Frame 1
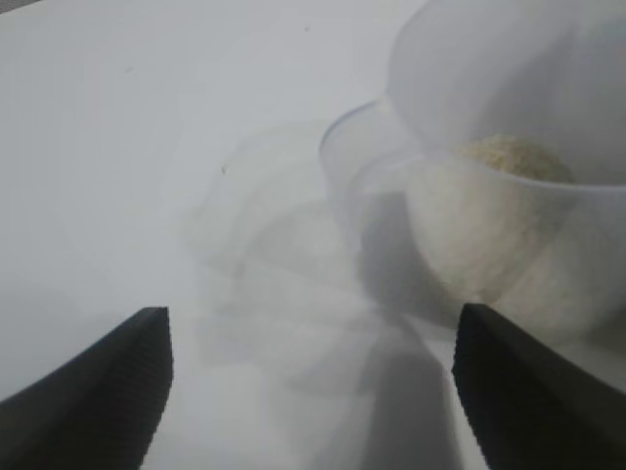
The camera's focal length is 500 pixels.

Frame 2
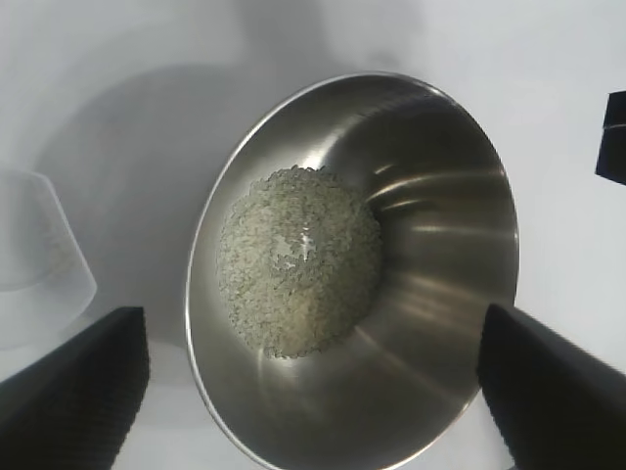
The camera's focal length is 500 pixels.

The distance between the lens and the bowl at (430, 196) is 0.335 m.
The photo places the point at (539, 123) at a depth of 0.461 m.
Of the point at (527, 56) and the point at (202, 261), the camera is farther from the point at (527, 56).
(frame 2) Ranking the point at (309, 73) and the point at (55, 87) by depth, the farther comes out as the point at (309, 73).
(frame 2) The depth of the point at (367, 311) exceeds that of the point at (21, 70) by 0.103 m.
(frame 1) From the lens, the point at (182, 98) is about 0.255 m away.
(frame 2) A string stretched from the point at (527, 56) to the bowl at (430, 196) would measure 0.207 m.
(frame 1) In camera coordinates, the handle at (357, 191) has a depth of 0.197 m.
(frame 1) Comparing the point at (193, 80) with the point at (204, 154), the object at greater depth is the point at (193, 80).
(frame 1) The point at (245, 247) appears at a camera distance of 0.189 m.
